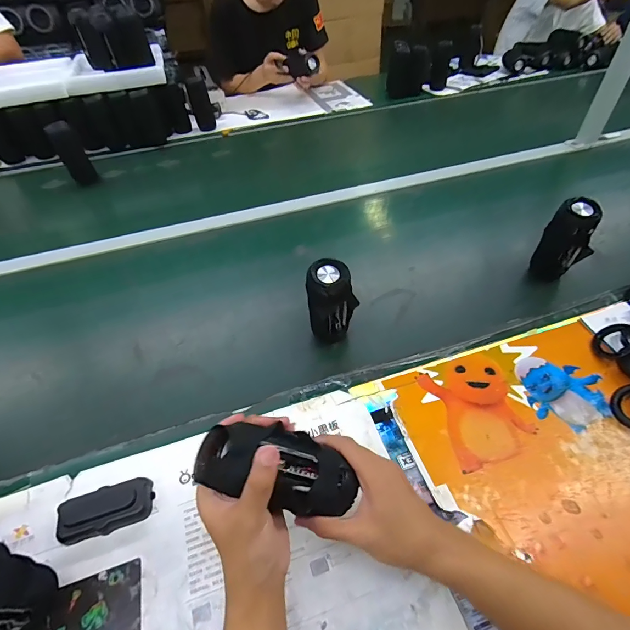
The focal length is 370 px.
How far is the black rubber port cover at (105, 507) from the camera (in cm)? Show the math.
Endpoints: (56, 529), (154, 493)
Actual size ≈ 13.0 cm
Apparent size = √((154 − 56)² + (529 − 493)²) = 104 px
Distance from the camera = focal length × actual size / apparent size = 370 × 13.0 / 104 = 46.2 cm
